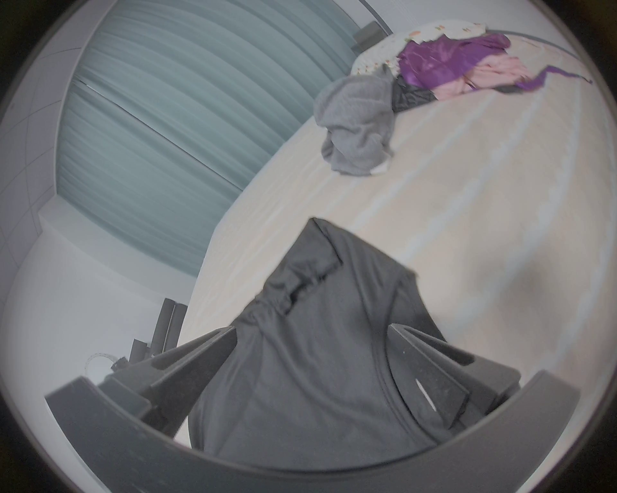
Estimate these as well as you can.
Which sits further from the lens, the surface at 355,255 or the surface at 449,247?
surface at 355,255

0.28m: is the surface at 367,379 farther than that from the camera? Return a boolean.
false

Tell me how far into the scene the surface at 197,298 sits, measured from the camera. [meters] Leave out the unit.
0.697

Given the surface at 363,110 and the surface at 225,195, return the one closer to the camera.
surface at 363,110

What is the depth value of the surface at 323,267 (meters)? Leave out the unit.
0.207

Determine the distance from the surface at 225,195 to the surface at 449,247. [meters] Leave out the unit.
1.689

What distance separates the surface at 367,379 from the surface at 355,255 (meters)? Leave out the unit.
0.123

